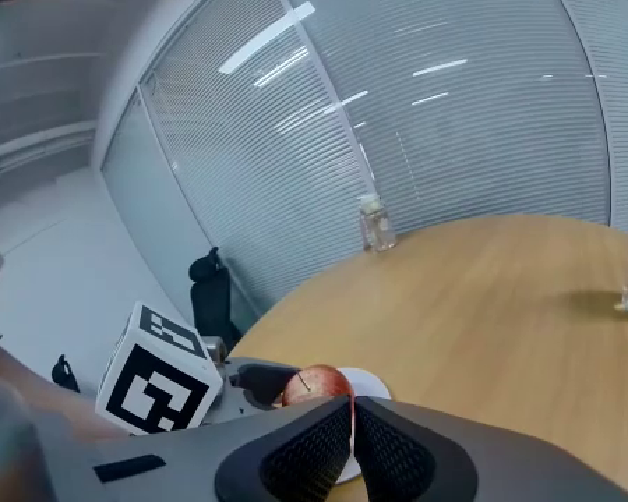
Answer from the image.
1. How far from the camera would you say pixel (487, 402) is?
12.4 centimeters
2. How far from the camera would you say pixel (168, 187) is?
131.9 centimeters
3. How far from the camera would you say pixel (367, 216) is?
65.2 centimeters
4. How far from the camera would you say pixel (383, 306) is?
37.2 centimeters
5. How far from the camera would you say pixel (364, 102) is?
73.8 centimeters
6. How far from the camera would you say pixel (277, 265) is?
118.9 centimeters
